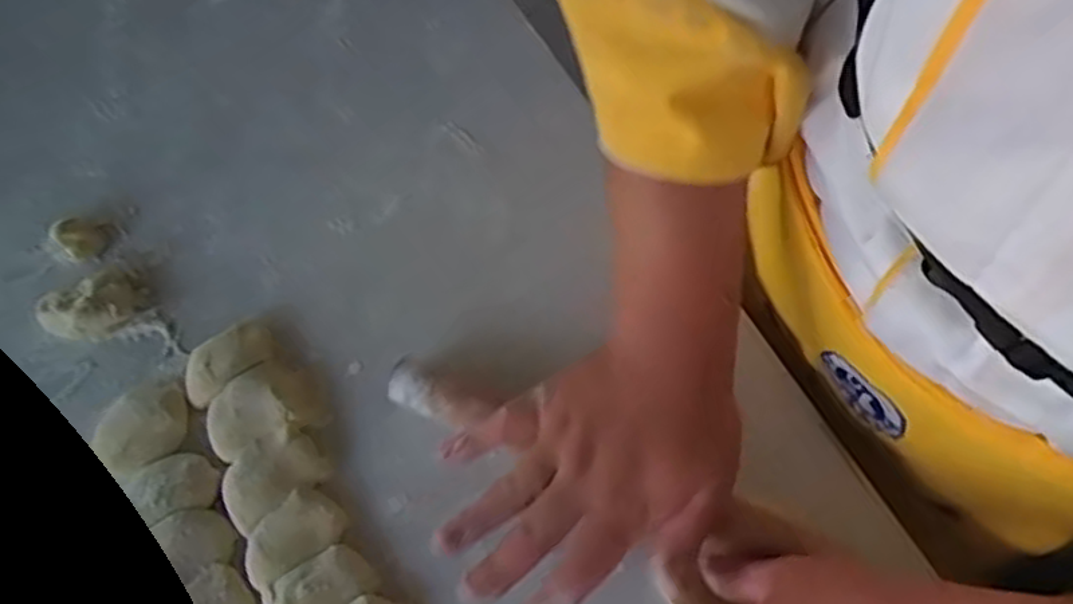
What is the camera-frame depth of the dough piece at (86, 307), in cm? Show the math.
Edge pixels: (42, 328), (146, 282)
Real span across the view ≈ 6.8 cm
Apparent span = √((146 - 42)² + (328 - 282)²) = 114 px
Focal length ≈ 830 px
Depth = focal length × real span / apparent span = 830 × 6.8 / 114 = 49.5 cm
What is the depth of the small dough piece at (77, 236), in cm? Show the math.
Edge pixels: (48, 236), (114, 236)
Real span across the view ≈ 4.1 cm
Apparent span = 114 - 48 = 66 px
Depth = focal length × real span / apparent span = 830 × 4.1 / 66 = 51.6 cm
